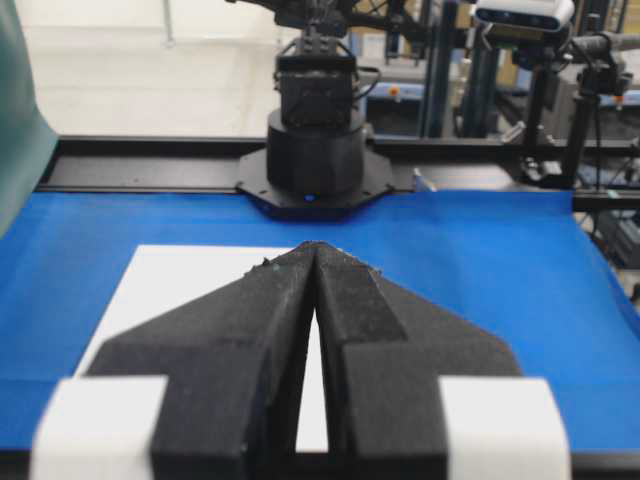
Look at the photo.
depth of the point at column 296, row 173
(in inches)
31.9 inches
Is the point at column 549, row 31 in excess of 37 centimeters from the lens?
Yes
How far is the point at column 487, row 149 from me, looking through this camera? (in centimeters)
100.9 centimeters
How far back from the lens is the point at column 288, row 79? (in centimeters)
75.3 centimeters
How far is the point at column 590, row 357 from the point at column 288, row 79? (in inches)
27.5 inches
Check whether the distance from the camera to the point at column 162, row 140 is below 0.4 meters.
No
